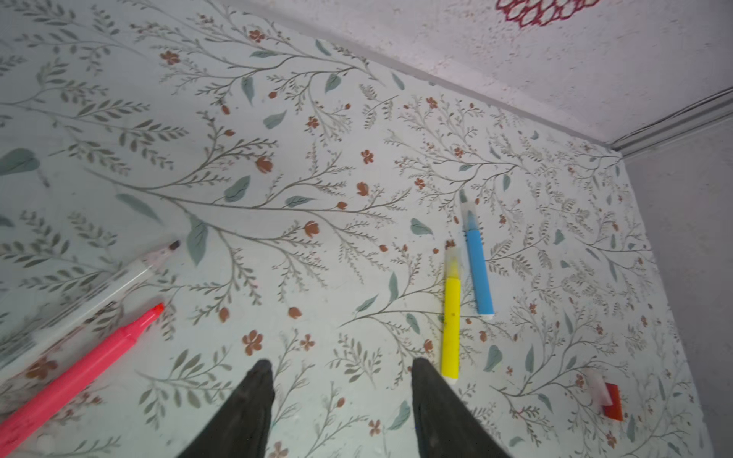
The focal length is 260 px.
Which way could the blue pen seen at (474,244) slide in the image and risk hitting the pink-red pen seen at (118,339), right or left?
=> left
Imagine showing someone this image flipped left-to-right; which object would they see farther left, the yellow pen seen at (451,318) or the pink-red pen seen at (118,339)?
=> the yellow pen
If the gripper slid straight sideways into the yellow pen seen at (451,318), which side of the yellow pen seen at (451,318), as the camera sees it, would not take the hit, right or left?
=> right
Which sideways error, right or left from the camera's view, does the blue pen seen at (474,244) have when the gripper is the reference?
=> right
